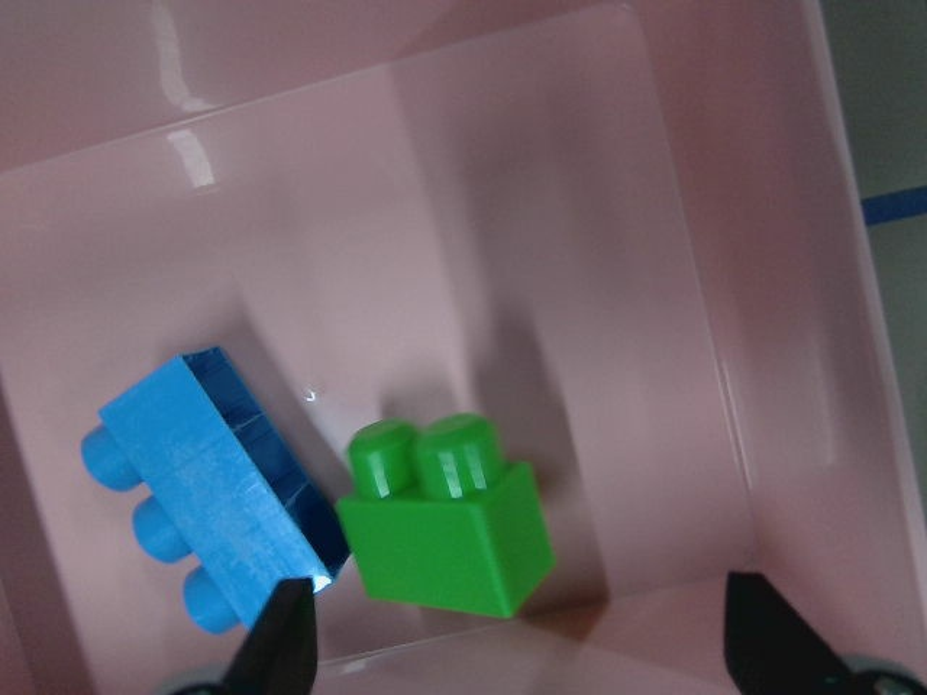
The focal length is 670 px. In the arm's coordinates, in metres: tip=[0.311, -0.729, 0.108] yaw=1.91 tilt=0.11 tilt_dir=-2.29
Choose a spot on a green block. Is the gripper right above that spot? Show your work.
Green block: at (442, 521)
Where the gripper would land: (513, 519)
Offset right in the picture ≈ -0.023 m
Offset up in the picture ≈ 0.000 m
Picture right, in the arm's axes = (cos(yaw), sin(yaw)) = (cos(1.91), sin(1.91)) = (-0.333, 0.943)
Picture up, in the arm's axes = (-sin(yaw), cos(yaw)) = (-0.943, -0.333)
Move = offset right × picture right + offset up × picture up = -0.023 × (-0.333, 0.943) + 0.000 × (-0.943, -0.333) = (0.008, -0.022) m
Target = tip + move = (0.311, -0.729) + (0.008, -0.022) = (0.319, -0.751) m
Length of the move = √(0.008² + (-0.022)²) = 0.023 m
Lined up (within 0.02 m)? 0.023 ≥ 0.02, so no
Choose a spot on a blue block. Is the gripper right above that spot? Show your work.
Blue block: at (233, 500)
Where the gripper would land: (513, 519)
Offset right in the picture ≈ -0.098 m
Offset up in the picture ≈ 0.005 m
Picture right, in the arm's axes = (cos(yaw), sin(yaw)) = (cos(1.91), sin(1.91)) = (-0.333, 0.943)
Picture up, in the arm's axes = (-sin(yaw), cos(yaw)) = (-0.943, -0.333)
Move = offset right × picture right + offset up × picture up = -0.098 × (-0.333, 0.943) + 0.005 × (-0.943, -0.333) = (0.028, -0.094) m
Target = tip + move = (0.311, -0.729) + (0.028, -0.094) = (0.339, -0.823) m
Length of the move = √(0.028² + (-0.094)²) = 0.098 m
Lined up (within 0.02 m)? 0.098 ≥ 0.02, so no
